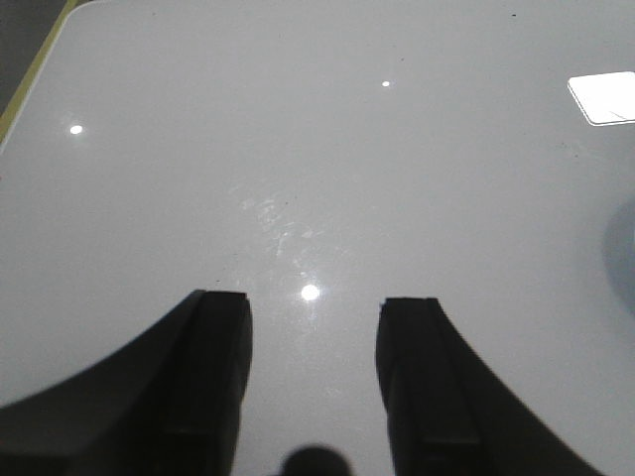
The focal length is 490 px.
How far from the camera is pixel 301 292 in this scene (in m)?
0.396

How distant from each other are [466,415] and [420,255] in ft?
1.102

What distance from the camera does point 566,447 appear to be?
6.9 cm

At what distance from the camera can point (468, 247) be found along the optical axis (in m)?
0.408

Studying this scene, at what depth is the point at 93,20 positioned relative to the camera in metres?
0.710

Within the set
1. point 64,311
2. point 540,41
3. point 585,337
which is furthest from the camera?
point 540,41

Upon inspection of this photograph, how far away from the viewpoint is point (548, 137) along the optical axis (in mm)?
480

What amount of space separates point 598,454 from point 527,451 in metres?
0.300

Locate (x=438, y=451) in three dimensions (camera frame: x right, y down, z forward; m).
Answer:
(0.018, 0.035, 0.072)

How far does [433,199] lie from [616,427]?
0.713 ft

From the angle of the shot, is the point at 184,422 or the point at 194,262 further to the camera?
the point at 194,262

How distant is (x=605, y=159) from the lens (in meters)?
0.455

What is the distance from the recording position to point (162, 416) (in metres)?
0.080

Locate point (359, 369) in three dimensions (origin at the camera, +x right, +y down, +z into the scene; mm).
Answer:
(30, 111, 352)

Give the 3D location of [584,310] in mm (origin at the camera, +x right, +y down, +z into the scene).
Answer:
(198, 70, 364)

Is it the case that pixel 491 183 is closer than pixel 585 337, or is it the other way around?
pixel 585 337

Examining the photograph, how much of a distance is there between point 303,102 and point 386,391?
18.78 inches

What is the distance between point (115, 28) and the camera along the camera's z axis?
690 millimetres

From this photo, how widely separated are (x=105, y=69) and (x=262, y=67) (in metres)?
0.205

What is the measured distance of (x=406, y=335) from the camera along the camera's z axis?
0.099 m

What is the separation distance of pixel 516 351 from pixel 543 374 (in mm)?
22

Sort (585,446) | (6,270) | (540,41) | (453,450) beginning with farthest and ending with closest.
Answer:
(540,41), (6,270), (585,446), (453,450)

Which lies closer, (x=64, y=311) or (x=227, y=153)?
(x=64, y=311)
